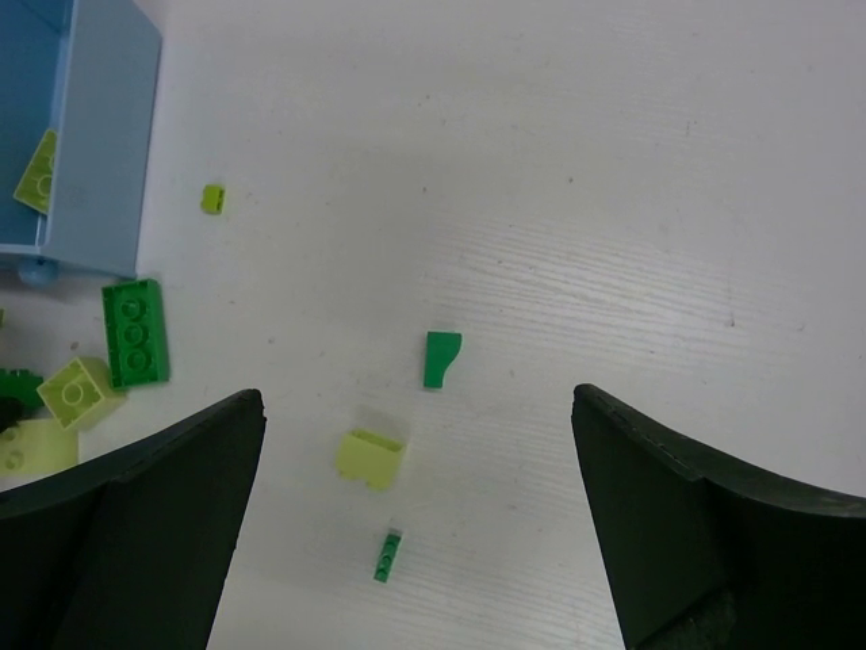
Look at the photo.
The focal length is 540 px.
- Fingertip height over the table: 16.5cm.
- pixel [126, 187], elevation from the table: 1.9cm.
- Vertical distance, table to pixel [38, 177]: 2.4cm.
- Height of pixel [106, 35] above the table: 5.0cm.
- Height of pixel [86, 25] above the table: 6.5cm.
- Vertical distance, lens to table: 31.4cm.
